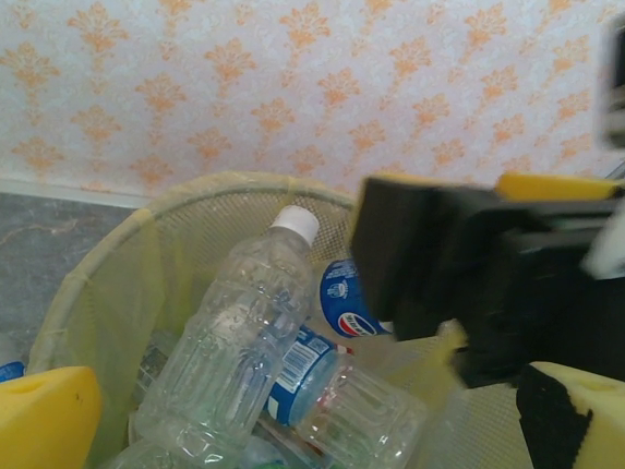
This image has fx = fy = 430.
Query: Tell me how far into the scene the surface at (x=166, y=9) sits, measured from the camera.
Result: 44.2 cm
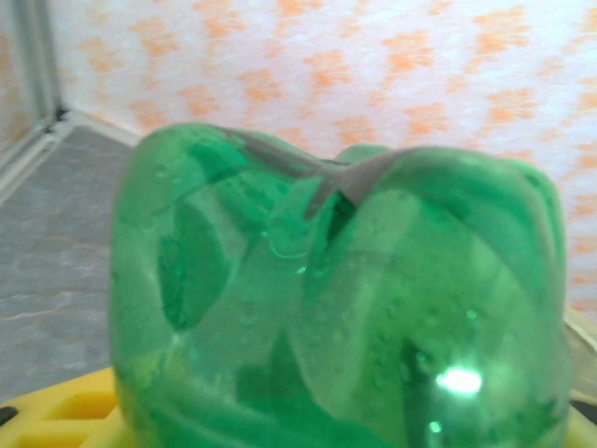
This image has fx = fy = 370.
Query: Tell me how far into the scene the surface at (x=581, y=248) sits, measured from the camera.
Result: 59.3 cm
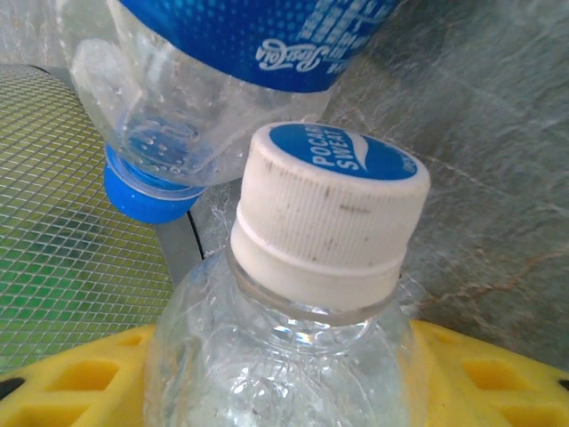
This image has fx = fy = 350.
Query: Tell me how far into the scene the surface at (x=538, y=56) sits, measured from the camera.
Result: 6.7 cm
